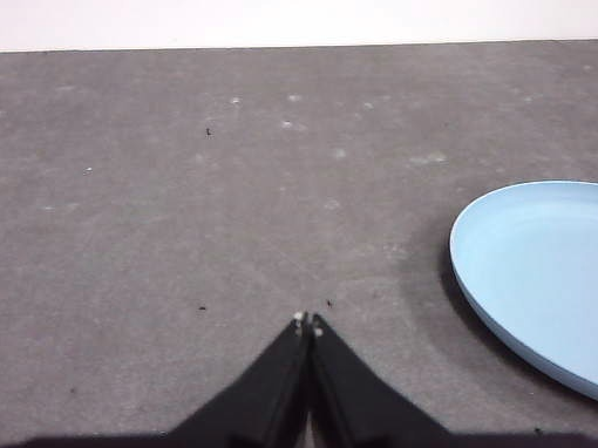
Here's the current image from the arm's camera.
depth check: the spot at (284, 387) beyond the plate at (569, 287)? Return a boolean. False
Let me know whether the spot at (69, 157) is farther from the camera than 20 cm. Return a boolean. True
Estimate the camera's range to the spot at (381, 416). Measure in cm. Roughly 8.3 cm from the viewpoint.
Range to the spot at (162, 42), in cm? I'd say 73.4 cm.
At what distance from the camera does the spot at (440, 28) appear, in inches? 30.5 in.
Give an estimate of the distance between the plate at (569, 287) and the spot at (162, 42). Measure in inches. roughly 24.1 in
